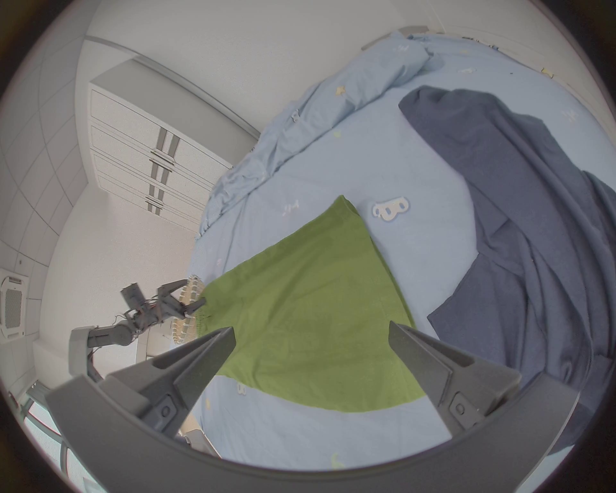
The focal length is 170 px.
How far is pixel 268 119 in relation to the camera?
126.4 cm

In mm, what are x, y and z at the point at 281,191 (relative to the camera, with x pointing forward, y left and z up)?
(446, 72, 156)

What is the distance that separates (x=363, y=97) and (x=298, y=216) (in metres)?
0.36

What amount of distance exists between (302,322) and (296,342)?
0.03m

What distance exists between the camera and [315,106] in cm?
41.0

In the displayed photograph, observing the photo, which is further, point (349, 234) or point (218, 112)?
point (218, 112)

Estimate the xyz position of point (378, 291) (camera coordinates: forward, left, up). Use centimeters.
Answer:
(17.6, -8.0, -5.0)

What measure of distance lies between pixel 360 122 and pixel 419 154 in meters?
0.21

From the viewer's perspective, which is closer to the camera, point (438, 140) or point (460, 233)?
point (460, 233)

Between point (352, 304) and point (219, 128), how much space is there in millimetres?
1636

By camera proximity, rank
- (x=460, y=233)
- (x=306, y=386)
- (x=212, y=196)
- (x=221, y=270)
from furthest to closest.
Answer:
(x=212, y=196) → (x=221, y=270) → (x=306, y=386) → (x=460, y=233)

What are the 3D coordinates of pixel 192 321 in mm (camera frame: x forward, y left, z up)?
(427, 360, -232)

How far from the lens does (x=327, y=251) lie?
25.0 centimetres

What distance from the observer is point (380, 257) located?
192 mm

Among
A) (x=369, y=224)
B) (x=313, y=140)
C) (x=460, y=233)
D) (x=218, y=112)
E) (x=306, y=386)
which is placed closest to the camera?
(x=460, y=233)

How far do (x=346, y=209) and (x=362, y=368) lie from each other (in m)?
0.21

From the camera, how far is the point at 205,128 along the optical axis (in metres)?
1.02

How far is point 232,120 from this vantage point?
124.4 centimetres

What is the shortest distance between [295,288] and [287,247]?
7.7 cm

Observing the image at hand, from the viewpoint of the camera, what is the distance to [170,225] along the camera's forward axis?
211.0cm

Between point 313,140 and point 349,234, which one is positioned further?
point 313,140

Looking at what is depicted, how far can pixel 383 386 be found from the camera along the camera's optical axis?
0.12 metres

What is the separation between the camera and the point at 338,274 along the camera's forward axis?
0.22m
